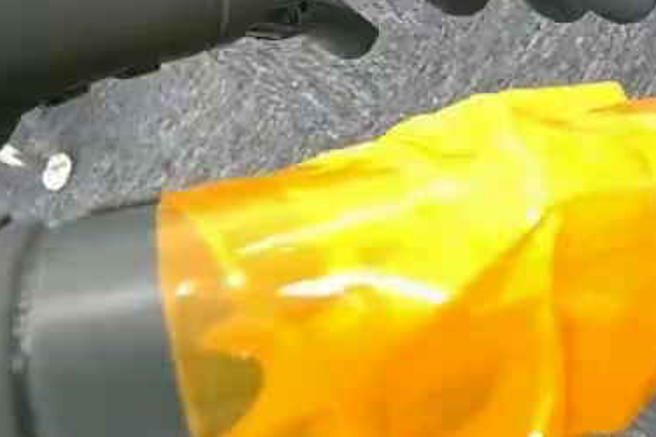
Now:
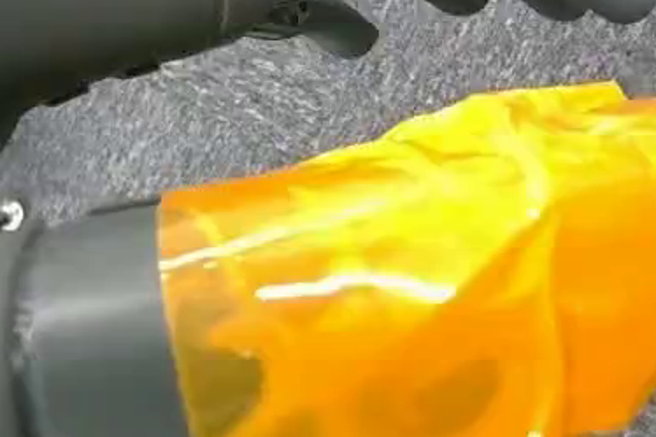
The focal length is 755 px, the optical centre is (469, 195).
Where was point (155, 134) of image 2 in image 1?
[209, 109]
